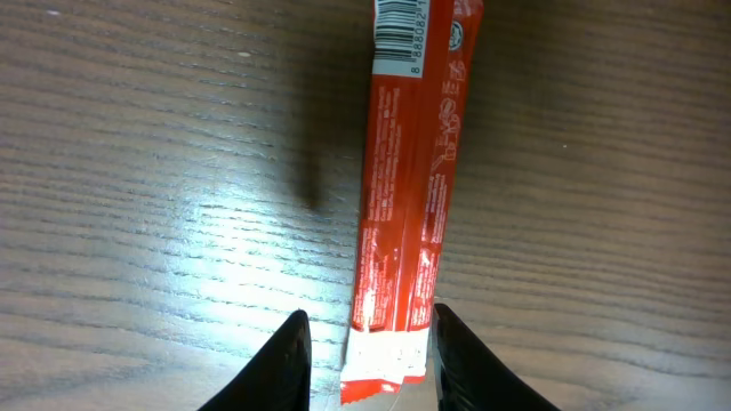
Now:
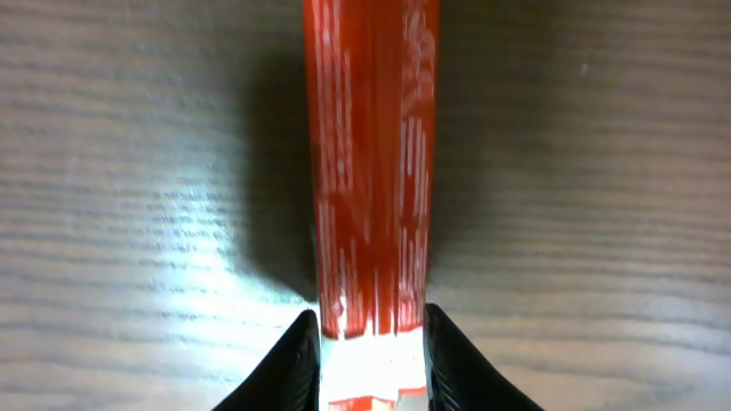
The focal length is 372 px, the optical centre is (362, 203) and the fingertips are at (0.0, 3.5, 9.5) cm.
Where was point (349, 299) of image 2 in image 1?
[376, 299]
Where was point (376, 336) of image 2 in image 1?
[393, 331]
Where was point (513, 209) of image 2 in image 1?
[504, 243]
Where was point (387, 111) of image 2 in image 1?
[422, 165]
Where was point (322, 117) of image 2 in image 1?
[376, 168]
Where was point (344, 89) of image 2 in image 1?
[394, 149]
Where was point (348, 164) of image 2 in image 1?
[389, 203]
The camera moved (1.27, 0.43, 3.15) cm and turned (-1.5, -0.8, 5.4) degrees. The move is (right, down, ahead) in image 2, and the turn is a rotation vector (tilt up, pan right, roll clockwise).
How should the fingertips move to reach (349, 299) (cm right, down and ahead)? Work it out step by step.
Same point in image 1: (376, 299)
Lens distortion: small
Corrected for the turn = (376, 299) rotated by (1.5, 0.8, -5.4) degrees = (390, 287)
Parallax in x = 390 - 349 = 41 px
Pixels from centre = 390 - 362 = 28 px
Depth = (focal length × move right - pixels from centre × move ahead) / parallax = (372 × 1.27 - 28 × 3.15) / 41 = (472.44 - 88.2) / 41 = 384.24 / 41 = 9.4 cm
Right of the camera = (x - centre x) × depth / focal length = (349 - 362) × 9.4 / 372 = -0.3 cm
Down from the camera = (y - centre y) × depth / focal length = (299 - 203) × 9.4 / 372 = 2.4 cm
Offset = (right, down, depth) - fingertips = (-0.3, 2.4, 9.4) - (0.0, 3.5, 9.5) = (-0.3, -1.1, -0.1) cm
If I closed now, would that point be between the fingertips? maybe
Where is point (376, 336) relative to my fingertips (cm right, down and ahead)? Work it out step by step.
Same point in image 1: (393, 331)
Lens distortion: small
Corrected for the turn = (393, 331) rotated by (1.5, 0.8, -5.4) degrees = (409, 317)
Parallax in x = 409 - 376 = 33 px
Pixels from centre = 409 - 362 = 47 px
Depth = (focal length × move right - pixels from centre × move ahead) / parallax = (372 × 1.27 - 47 × 3.15) / 33 = (472.44 - 148.05) / 33 = 324.39 / 33 = 9.8 cm
Right of the camera = (x - centre x) × depth / focal length = (376 - 362) × 9.8 / 372 = 0.4 cm
Down from the camera = (y - centre y) × depth / focal length = (336 - 203) × 9.8 / 372 = 3.5 cm
Offset = (right, down, depth) - fingertips = (0.4, 3.5, 9.8) - (0.0, 3.5, 9.5) = (0.4, 0.0, 0.3) cm
If I closed now, would that point be between the fingertips? yes
